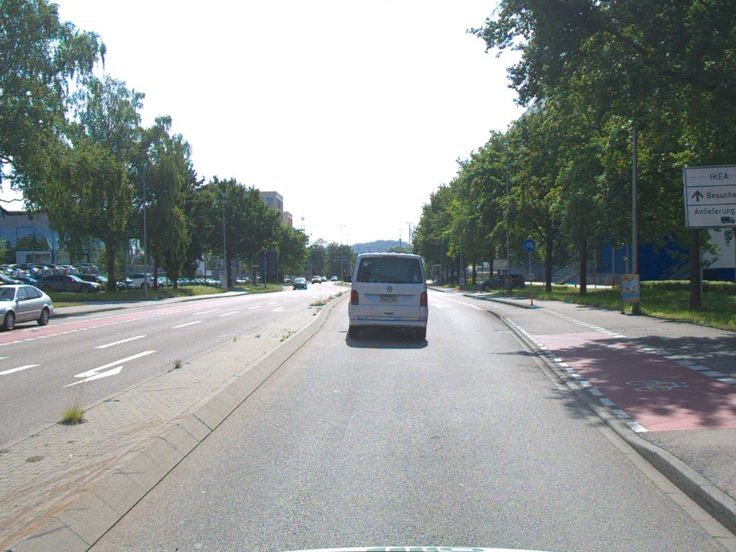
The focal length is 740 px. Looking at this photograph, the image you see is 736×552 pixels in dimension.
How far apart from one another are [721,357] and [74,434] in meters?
10.6

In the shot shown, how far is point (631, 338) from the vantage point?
54.7 ft

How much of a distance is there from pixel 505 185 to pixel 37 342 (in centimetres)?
4144

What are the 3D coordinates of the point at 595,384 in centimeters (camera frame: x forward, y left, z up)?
(1050, -323, -147)

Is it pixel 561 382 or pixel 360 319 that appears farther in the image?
pixel 360 319

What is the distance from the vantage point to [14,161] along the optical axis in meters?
34.8

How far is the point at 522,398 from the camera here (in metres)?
9.42

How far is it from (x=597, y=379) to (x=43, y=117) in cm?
3109

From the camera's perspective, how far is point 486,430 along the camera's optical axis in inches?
294

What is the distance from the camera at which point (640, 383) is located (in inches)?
407

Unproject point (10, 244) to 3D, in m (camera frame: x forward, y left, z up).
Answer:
(40.20, 19.10, 1.63)

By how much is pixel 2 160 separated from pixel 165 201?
68.2ft

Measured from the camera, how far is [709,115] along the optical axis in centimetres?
2172

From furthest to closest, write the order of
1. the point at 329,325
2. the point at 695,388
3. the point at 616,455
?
the point at 329,325 > the point at 695,388 > the point at 616,455

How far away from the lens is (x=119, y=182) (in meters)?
37.8

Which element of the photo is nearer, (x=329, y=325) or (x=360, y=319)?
(x=360, y=319)

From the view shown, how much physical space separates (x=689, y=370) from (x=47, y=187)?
33.3 metres

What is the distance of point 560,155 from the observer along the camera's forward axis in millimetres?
45683

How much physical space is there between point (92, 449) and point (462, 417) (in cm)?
395

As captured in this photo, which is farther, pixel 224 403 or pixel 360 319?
pixel 360 319

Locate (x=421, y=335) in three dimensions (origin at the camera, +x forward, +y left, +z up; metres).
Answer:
(16.80, -1.20, -1.29)

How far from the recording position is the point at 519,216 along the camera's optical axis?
48.0m

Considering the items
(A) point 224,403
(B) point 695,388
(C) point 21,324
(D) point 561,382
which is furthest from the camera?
(C) point 21,324
